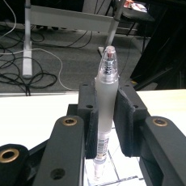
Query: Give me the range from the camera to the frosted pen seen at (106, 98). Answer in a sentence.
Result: Seen from the camera, the frosted pen seen at (106, 98) lies at a depth of 10.0 centimetres.
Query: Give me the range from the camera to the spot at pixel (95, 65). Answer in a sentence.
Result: Seen from the camera, the spot at pixel (95, 65) lies at a depth of 159.6 centimetres.
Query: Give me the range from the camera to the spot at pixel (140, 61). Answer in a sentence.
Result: Seen from the camera, the spot at pixel (140, 61) lies at a depth of 135.5 centimetres.
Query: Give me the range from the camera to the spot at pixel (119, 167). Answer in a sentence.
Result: Seen from the camera, the spot at pixel (119, 167) lies at a depth of 28.7 centimetres.
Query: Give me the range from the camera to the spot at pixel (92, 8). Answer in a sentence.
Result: Seen from the camera, the spot at pixel (92, 8) lies at a depth of 181.7 centimetres.
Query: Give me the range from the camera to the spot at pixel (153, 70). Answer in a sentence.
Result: Seen from the camera, the spot at pixel (153, 70) lies at a depth of 129.8 centimetres.
